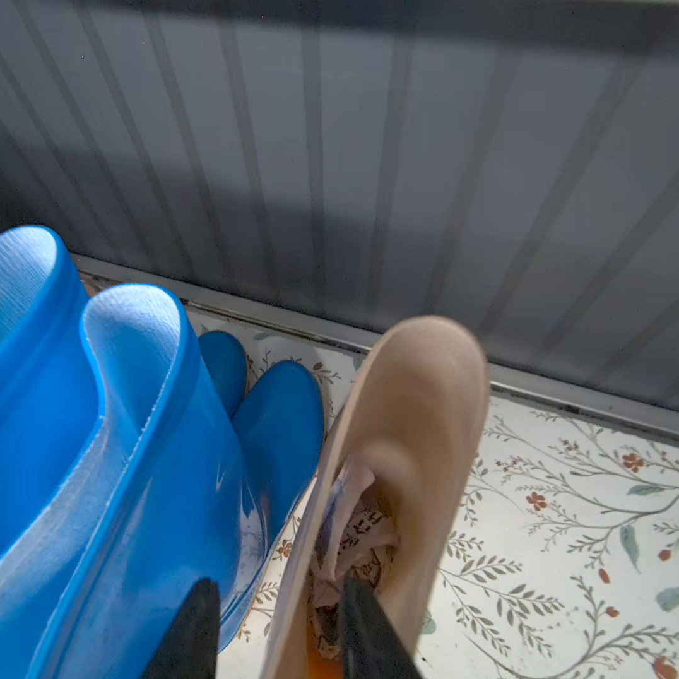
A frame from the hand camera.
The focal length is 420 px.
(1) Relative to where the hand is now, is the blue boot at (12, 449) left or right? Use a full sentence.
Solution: Aligning the TCP with the blue boot at (12, 449) requires a shift to the left.
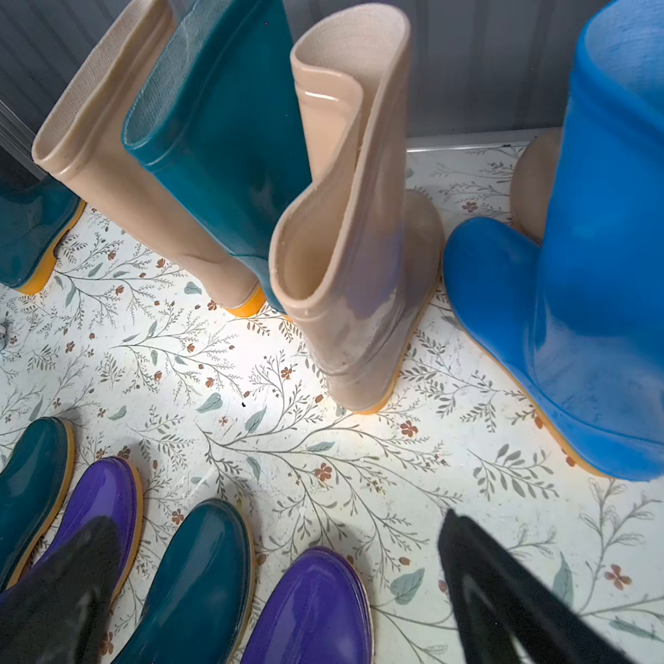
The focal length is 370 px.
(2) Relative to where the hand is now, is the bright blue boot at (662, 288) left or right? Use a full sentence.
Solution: Aligning the TCP with the bright blue boot at (662, 288) requires a shift to the right.
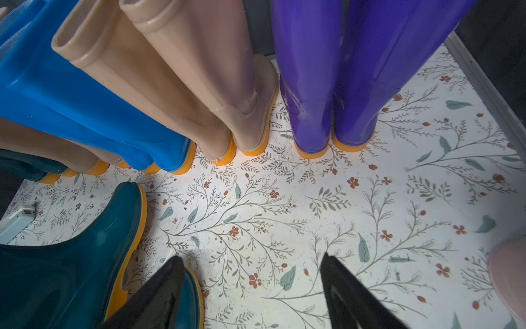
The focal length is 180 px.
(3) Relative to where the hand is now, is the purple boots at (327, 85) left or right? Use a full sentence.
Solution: Aligning the TCP with the purple boots at (327, 85) requires a shift to the right.
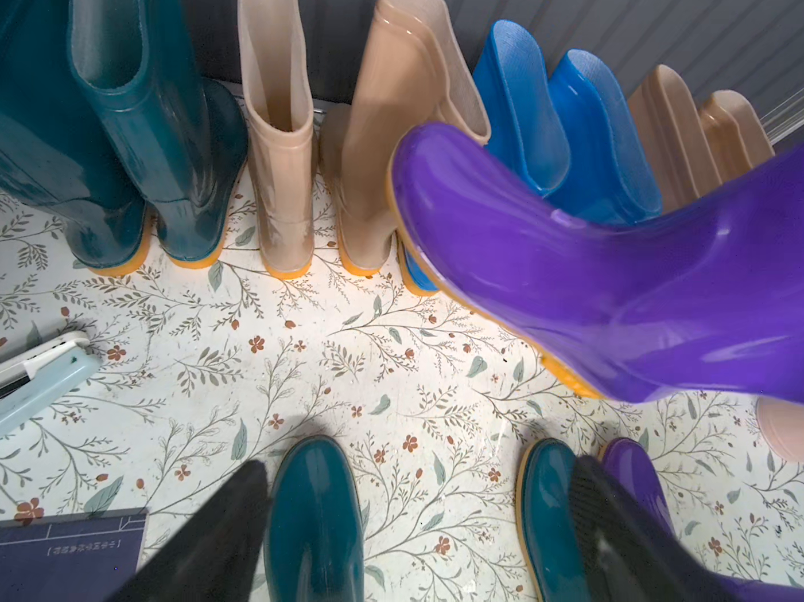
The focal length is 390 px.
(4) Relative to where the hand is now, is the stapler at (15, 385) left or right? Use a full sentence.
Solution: Aligning the TCP with the stapler at (15, 385) requires a shift to the left.
